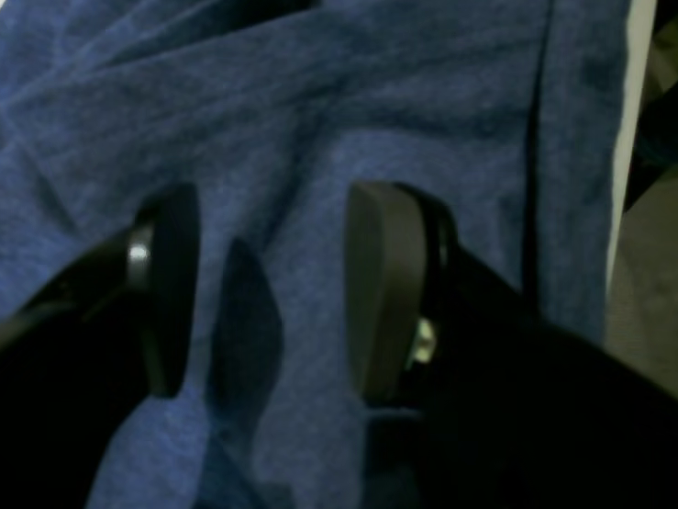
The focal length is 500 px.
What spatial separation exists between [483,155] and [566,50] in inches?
1.57

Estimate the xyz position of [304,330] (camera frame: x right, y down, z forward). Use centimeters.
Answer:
(-1.0, 2.2, 14.4)

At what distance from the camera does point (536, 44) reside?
0.512ft

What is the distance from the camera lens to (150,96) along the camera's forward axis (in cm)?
12.8

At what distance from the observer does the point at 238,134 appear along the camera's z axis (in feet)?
0.453

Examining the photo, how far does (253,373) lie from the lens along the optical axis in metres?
0.141

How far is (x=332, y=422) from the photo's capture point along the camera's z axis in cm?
14.0

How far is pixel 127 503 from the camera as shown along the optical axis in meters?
0.136

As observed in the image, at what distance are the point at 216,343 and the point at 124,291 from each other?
0.198 feet

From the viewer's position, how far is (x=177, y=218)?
0.328ft

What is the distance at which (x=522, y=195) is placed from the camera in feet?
0.490

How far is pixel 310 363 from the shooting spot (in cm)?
14.3

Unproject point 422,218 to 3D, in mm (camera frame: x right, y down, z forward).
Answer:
(14, -6, 89)

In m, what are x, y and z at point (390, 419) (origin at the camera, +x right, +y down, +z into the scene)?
(0.014, 0.046, 0.142)

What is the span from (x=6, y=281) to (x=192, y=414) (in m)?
0.062

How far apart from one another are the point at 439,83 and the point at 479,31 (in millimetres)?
20

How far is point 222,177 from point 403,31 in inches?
2.68

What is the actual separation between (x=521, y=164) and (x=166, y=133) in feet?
0.335
